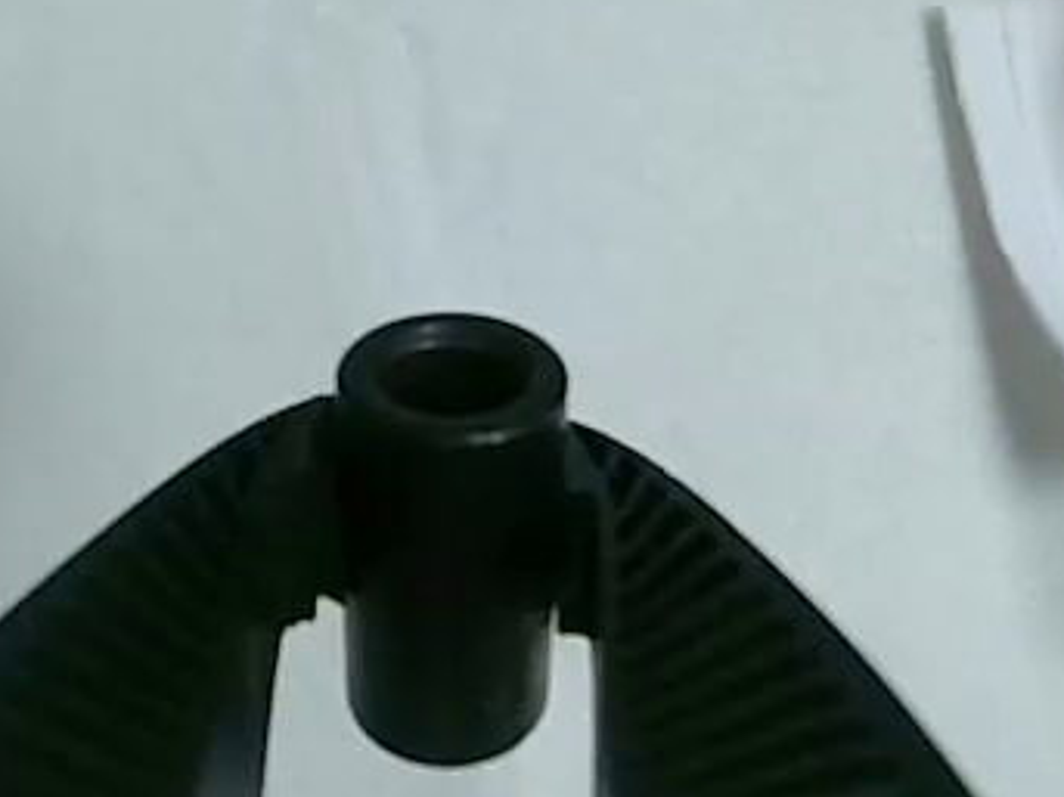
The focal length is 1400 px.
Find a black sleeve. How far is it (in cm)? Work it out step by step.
Location: (451, 596)
Endpoints: (465, 313), (476, 760)
Size in pixels = √((476 − 465)² + (760 − 313)²) = 447 px
Actual size ≈ 4.3 cm
Distance from the camera = focal length × actual size ÷ size in pixels = 1400 × 4.3 ÷ 447 = 13.5 cm
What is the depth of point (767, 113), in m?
0.254
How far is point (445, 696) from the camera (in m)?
0.130
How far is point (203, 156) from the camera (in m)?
0.243
